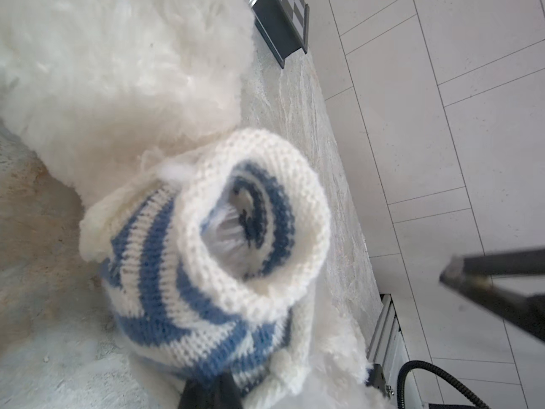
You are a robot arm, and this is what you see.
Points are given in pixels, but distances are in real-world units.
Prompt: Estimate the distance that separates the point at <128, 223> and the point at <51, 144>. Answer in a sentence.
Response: As the crow flies, the point at <128, 223> to the point at <51, 144> is 6.7 cm.

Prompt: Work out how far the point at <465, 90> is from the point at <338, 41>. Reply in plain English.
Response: Straight-line distance, the point at <465, 90> to the point at <338, 41>: 23.7 cm.

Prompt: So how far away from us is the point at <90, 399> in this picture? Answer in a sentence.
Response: The camera depth at the point at <90, 399> is 11.8 cm.

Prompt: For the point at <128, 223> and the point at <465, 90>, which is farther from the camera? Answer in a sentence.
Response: Comparing how far the point at <128, 223> and the point at <465, 90> are from the camera, the farther is the point at <465, 90>.

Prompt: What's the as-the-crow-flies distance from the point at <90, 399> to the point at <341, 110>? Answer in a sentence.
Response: The real-world distance between the point at <90, 399> and the point at <341, 110> is approximately 63.8 cm.

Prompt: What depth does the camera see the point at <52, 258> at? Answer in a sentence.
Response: In this image, the depth of the point at <52, 258> is roughly 11.7 cm.

